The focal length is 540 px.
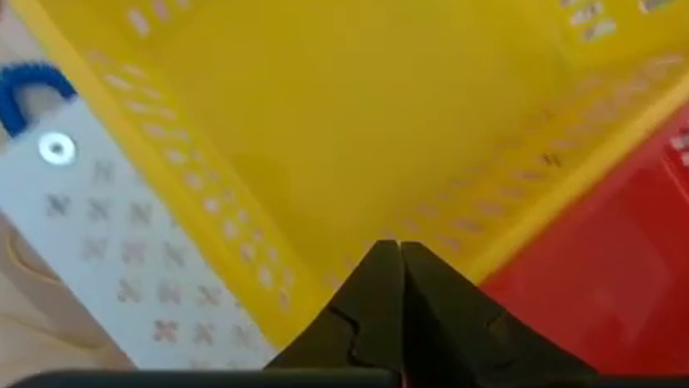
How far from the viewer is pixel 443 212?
16.7 cm

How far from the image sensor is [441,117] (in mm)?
178

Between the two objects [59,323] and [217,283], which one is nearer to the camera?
[217,283]

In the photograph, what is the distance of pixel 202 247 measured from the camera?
0.114 m

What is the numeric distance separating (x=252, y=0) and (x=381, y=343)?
0.130 meters

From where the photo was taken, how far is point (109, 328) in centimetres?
15.9

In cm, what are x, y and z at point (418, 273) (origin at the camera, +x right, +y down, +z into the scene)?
(1.2, 1.3, 8.8)

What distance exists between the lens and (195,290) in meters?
0.164

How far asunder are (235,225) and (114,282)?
5.0cm

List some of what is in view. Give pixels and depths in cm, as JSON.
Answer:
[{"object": "yellow basket", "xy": [376, 65], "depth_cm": 17.5}]

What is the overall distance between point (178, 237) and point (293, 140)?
45mm

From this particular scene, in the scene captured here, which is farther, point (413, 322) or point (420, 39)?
point (420, 39)

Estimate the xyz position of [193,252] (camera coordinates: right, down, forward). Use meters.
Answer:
(-0.045, 0.017, 0.164)

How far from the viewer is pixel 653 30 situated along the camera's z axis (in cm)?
16.2

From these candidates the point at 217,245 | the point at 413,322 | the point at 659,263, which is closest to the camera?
the point at 413,322

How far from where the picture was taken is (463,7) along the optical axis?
18.0 cm

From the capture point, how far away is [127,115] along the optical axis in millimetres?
110
